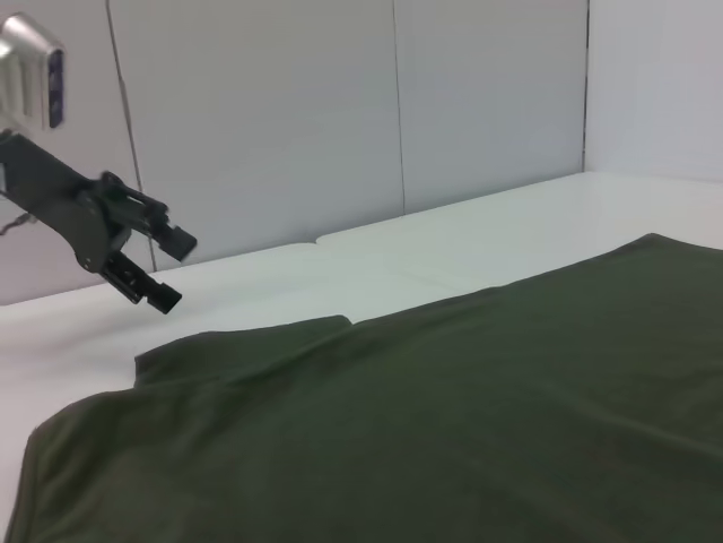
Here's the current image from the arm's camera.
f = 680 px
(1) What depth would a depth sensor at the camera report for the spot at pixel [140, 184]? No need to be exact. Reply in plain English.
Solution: About 33 inches.
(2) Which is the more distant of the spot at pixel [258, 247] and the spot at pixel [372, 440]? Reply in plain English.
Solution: The spot at pixel [258, 247] is deeper.
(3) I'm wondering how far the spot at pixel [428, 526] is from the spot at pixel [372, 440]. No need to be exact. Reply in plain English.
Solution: 3 inches or so.
